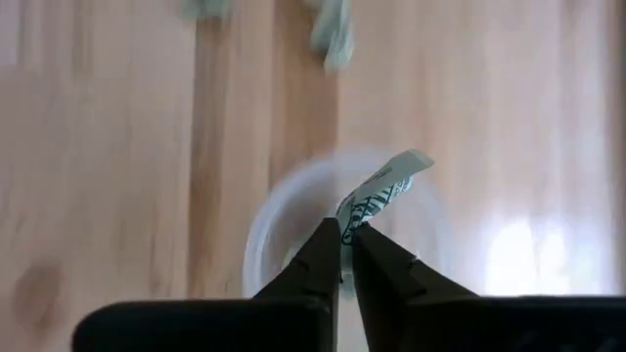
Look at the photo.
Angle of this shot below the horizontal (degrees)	71°
